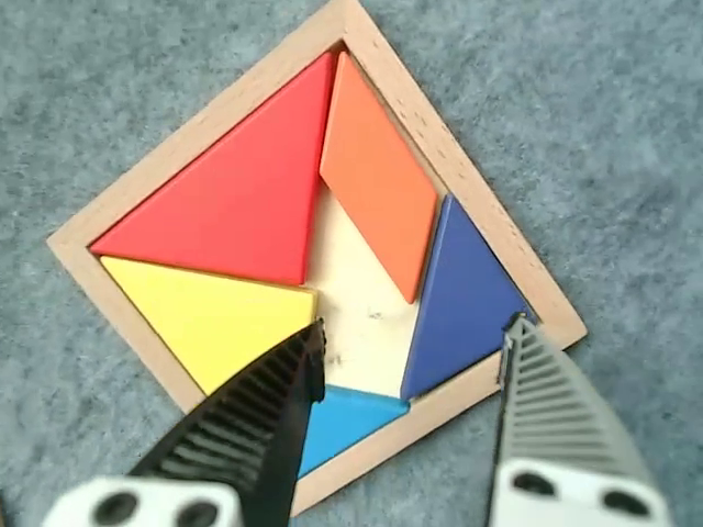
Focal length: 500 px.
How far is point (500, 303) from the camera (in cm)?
14.7
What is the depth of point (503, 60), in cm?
14.1
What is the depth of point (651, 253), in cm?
14.7
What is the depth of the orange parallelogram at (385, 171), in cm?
14.2
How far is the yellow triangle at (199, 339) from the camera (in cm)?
16.7
